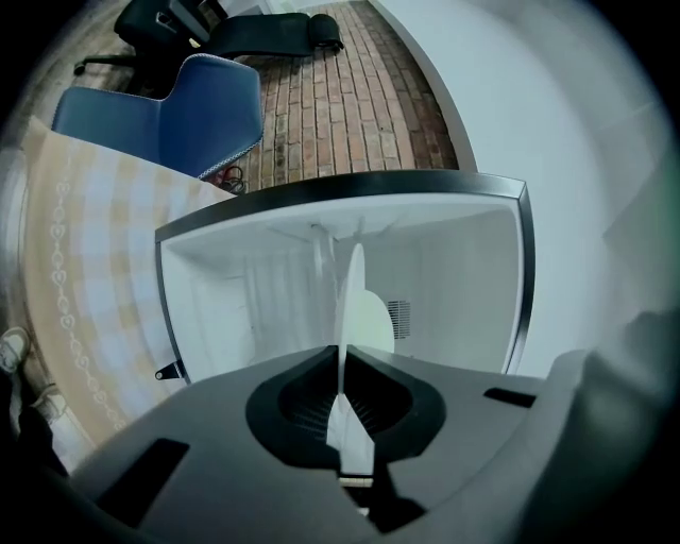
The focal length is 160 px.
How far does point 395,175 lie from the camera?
0.353 ft

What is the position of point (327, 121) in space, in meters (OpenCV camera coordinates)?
(-0.043, -0.572, 0.491)

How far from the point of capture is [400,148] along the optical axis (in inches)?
18.52

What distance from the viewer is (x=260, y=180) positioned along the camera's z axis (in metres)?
0.54

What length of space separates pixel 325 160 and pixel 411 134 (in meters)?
0.34

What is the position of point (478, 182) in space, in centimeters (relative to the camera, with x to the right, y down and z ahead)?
(11.4, -7.1, 9.6)

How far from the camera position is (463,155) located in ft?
1.19

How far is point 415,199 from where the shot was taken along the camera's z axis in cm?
11.0

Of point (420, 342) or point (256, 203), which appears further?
point (420, 342)

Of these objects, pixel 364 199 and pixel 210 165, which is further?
pixel 210 165

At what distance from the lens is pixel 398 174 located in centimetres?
10.7

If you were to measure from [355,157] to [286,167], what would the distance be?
257 mm

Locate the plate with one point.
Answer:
[358,311]

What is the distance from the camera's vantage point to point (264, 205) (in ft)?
0.41

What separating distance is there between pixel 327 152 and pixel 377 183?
53.6 cm

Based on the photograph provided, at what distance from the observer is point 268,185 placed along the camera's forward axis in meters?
0.54

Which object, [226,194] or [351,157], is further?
[351,157]

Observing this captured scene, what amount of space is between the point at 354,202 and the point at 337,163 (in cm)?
50.5
